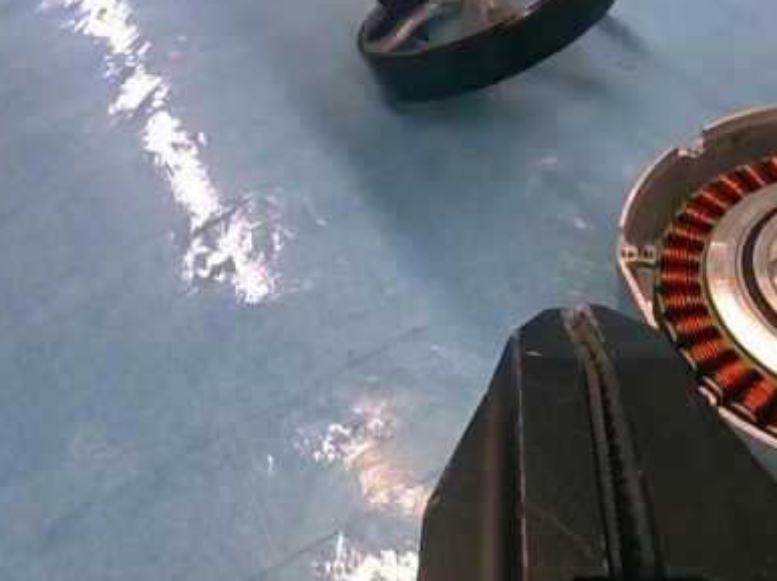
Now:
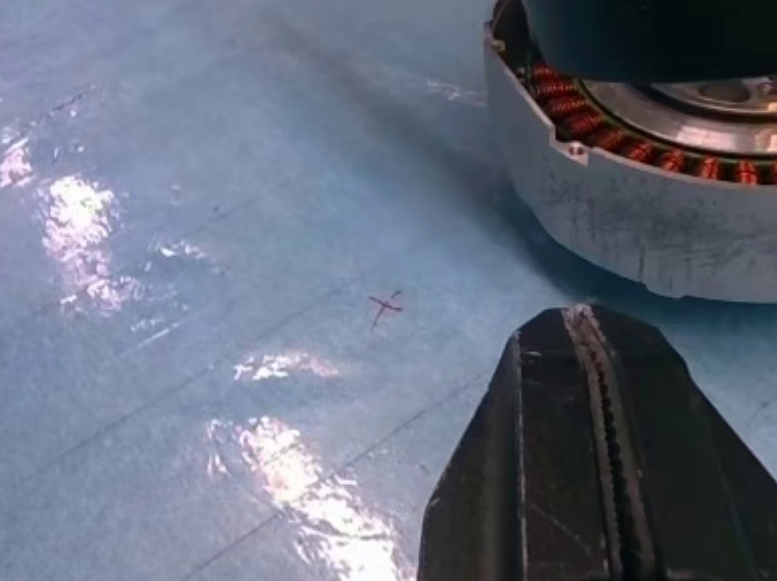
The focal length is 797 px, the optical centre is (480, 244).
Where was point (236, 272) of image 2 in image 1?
[373, 433]
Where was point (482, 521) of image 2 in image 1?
on the gripper
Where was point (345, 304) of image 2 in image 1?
hidden
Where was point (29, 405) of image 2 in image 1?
[192, 552]
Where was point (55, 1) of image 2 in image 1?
[212, 99]
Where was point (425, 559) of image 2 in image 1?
on the gripper
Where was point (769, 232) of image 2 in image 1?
out of view
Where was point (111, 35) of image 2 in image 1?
[262, 144]
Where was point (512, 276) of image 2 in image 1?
hidden
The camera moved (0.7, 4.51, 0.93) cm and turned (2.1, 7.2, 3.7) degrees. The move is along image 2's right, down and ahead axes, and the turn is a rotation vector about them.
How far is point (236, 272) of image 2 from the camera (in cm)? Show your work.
Match in image 1: (373, 433)
Lens distortion: small
Without the rotation = (373, 433) rotated by (-2.1, -7.2, -3.7) degrees = (281, 479)
Shift in y = 479 − 272 = 207 px
Pixels from centre = 479 − 244 = 235 px
Depth = (focal length × move down − pixels from centre × move ahead) / shift = (797 × 4.51 − 235 × 0.93) / 207 = (3594.47 − 218.55) / 207 = 3375.92 / 207 = 16.3 cm
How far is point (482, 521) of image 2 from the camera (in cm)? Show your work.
Match in image 1: it moves with the camera, so can't triangulate
Estimated depth ≈ 6.5 cm
